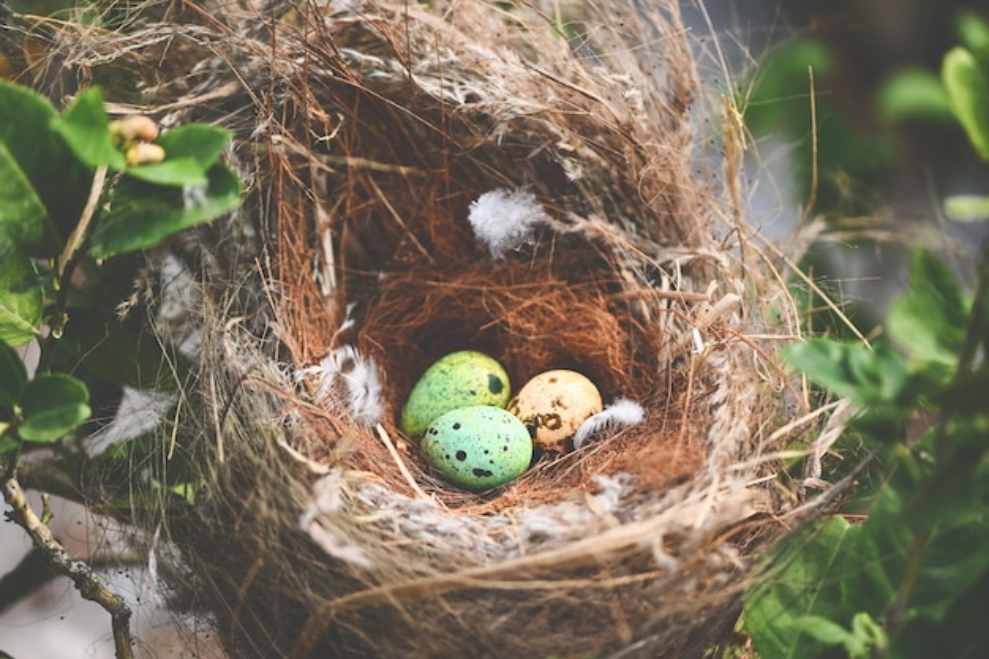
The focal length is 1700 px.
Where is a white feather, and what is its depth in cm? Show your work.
Pixel: (351, 381)
Edge pixels: (323, 359), (383, 414)
Size in the image = sqrt((383 - 323)**2 + (414 - 359)**2) = 81 px
Physical size ~ 2.2 cm
Depth = focal length * physical size / size in the image = 1700 * 2.2 / 81 = 46.2 cm
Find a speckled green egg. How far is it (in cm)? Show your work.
Pixel: (477, 446)
Edge pixels: (421, 443), (531, 451)
Size in the image = sqrt((531 - 421)**2 + (451 - 443)**2) = 110 px
Physical size ~ 3.0 cm
Depth = focal length * physical size / size in the image = 1700 * 3.0 / 110 = 46.4 cm
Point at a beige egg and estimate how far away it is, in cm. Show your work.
Pixel: (555, 406)
Edge pixels: (526, 425), (593, 383)
Size in the image = sqrt((593 - 526)**2 + (425 - 383)**2) = 79 px
Physical size ~ 2.2 cm
Depth = focal length * physical size / size in the image = 1700 * 2.2 / 79 = 47.3 cm
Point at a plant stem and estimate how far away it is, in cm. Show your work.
Pixel: (70, 269)
Edge pixels: (40, 372), (101, 166)
Size in the image = sqrt((101 - 40)**2 + (372 - 166)**2) = 215 px
Physical size ~ 4.6 cm
Depth = focal length * physical size / size in the image = 1700 * 4.6 / 215 = 36.4 cm
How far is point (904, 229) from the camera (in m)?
0.47
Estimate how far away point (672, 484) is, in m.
0.41
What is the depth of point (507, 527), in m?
0.41
